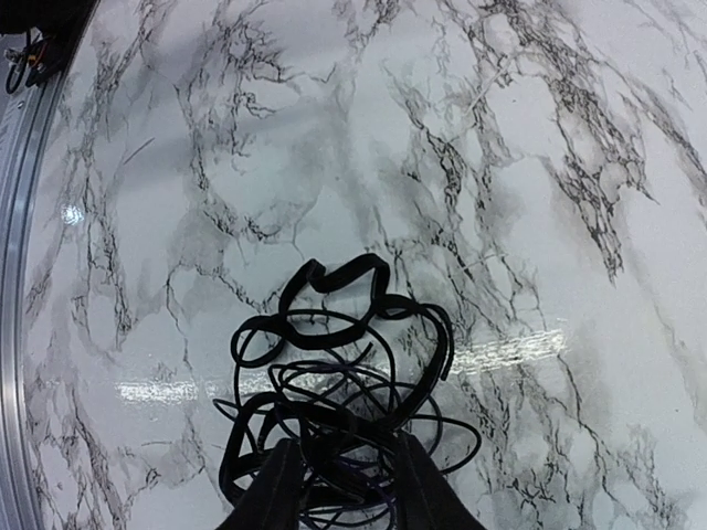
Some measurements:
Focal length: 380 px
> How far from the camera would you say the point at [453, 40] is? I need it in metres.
Close to 0.203 metres.
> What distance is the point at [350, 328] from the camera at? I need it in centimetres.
I'd say 17.1 centimetres.
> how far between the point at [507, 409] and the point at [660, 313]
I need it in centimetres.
They're about 9.5 centimetres apart.
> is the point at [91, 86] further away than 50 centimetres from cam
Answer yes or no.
No.
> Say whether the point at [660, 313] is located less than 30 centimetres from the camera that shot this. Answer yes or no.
Yes.
